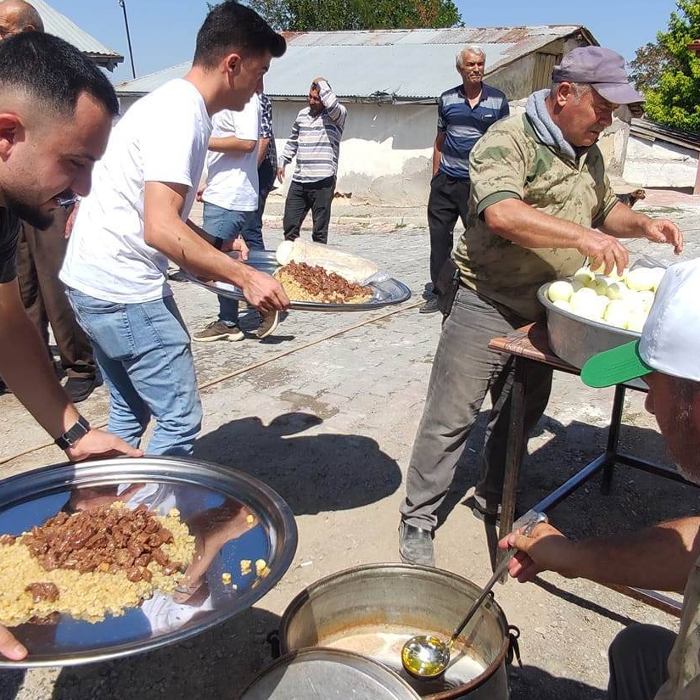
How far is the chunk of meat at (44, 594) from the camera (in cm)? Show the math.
Opposite edges: (25, 591), (59, 592)
Physical size ≈ 8.2 cm
Size in pixels = √((59 - 25)² + (592 - 591)²) = 34 px
Focal length ≈ 710 px
Depth = focal length × physical size / size in pixels = 710 × 8.2 / 34 = 171.2 cm
